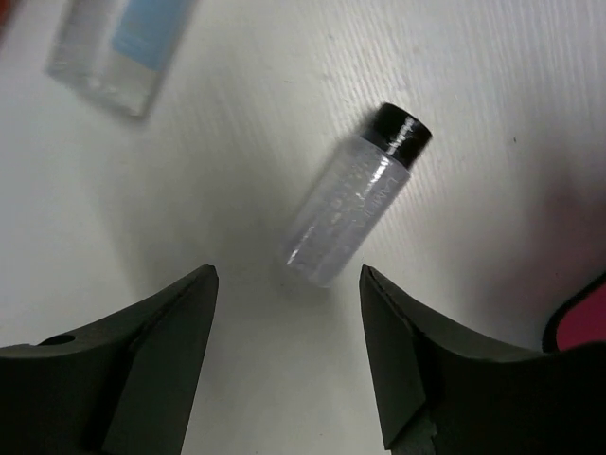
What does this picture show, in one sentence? It shows a gripper's two dark fingers near a small clear bottle with a black cap lying on a light surface.
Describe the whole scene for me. A small clear bottle with a black cap lies on its side on a pale surface, just beyond two dark gripper fingers. A blurry clear object with a light blue part is at the upper left, and a dark pinkish-red object with a black edge is partly visible at the right. The lighting is dim and the image is somewhat blurry.
What's the camera's distance to the black-capped bottle at 355,204, in cm? Return JSON. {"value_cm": 18.0}
i need the depth for point 349,282
Report lengths in cm. Return JSON. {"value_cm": 21.5}
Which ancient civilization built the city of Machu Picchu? Machu Picchu was built by the Inca civilization in the 15th century.
distance point 424,27 and the black-capped bottle at 355,204
Report lengths in cm. Return JSON. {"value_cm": 9.6}
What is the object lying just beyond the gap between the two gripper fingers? A small clear bottle with a black cap
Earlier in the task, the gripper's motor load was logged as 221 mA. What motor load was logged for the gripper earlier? The gripper's motor load was logged as 221 mA.
Find the real distance, not the image one, between point 256,25 and point 349,282. Report lengths in cm. Return JSON. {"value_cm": 14.6}
